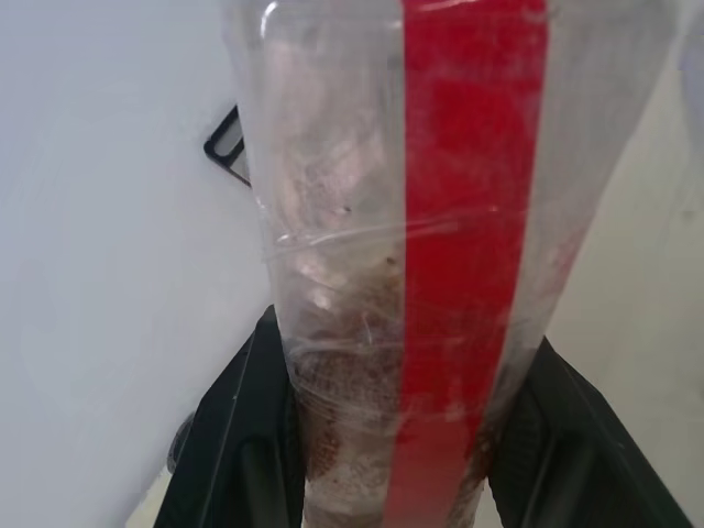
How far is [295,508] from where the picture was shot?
6.7cm

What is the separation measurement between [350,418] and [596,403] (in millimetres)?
37

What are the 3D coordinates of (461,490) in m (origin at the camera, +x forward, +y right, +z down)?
(0.070, 0.018, 0.036)

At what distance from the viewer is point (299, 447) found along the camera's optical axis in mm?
68

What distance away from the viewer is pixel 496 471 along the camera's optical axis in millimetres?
71

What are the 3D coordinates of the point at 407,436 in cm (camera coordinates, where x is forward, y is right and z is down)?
(6.2, 0.8, 2.4)

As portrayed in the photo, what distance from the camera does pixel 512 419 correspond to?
0.066m

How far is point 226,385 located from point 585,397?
54 mm

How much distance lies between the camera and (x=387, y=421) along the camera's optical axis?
6.1 cm

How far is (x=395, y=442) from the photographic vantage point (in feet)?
0.205

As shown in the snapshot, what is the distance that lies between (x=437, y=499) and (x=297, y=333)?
36 mm

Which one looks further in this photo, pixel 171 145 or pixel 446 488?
pixel 171 145

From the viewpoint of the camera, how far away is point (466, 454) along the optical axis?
6.5 centimetres

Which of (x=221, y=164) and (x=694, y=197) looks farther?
(x=221, y=164)

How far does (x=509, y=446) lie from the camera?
6.7cm

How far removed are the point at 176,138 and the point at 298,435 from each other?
0.465m

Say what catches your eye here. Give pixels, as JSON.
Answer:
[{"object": "bottle", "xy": [440, 219]}]

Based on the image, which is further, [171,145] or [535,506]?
[171,145]
